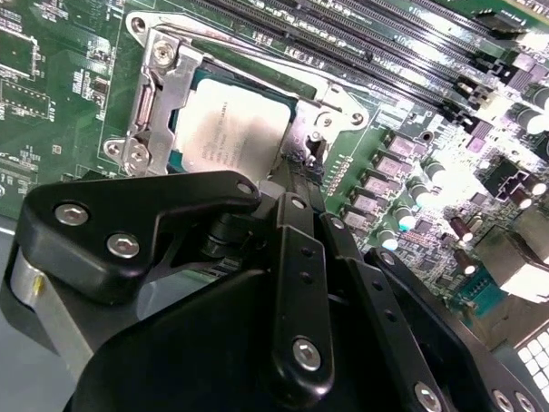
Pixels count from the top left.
is the cpu cover located at x=156, y=95 more distant from the lens than the spot at pixel x=326, y=397
Options: Yes | No
Yes

Compute the depth of the spot at pixel x=467, y=111 in camera coordinates.
Options: 28.5 cm | 19.9 cm | 13.8 cm
13.8 cm

What distance is the spot at pixel x=87, y=118 from the camera at?
Options: 15.5 cm | 2.6 cm | 8.5 cm | 4.7 cm
15.5 cm

Checking: how far is the spot at pixel x=103, y=14 from my camera right now?
Options: 18.7 cm | 37.2 cm | 26.4 cm | 13.3 cm
13.3 cm

The spot at pixel x=291, y=362: less than 3 cm from camera?
Options: Yes | No
No

